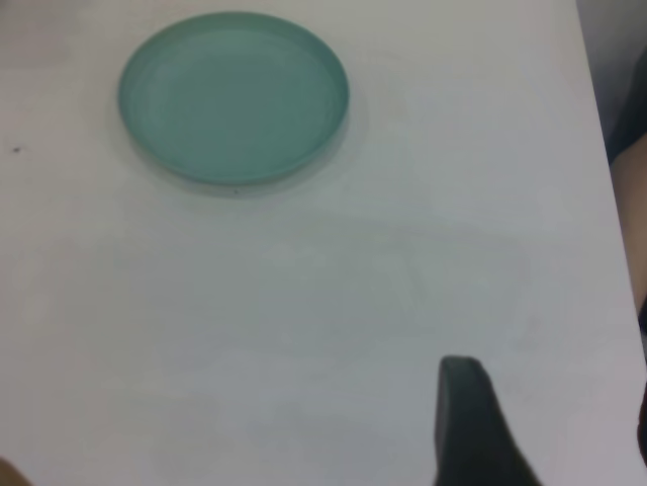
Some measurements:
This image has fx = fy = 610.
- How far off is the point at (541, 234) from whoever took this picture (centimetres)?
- Roughly 51.1 cm.
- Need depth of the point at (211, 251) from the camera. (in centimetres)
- It's 48.7 cm away.
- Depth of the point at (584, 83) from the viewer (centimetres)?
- The point at (584, 83) sits about 60.2 cm away.
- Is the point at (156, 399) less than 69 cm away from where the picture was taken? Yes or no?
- Yes.
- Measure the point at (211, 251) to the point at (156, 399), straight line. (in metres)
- ~0.121 m
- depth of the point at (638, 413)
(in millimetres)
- 440 mm from the camera.
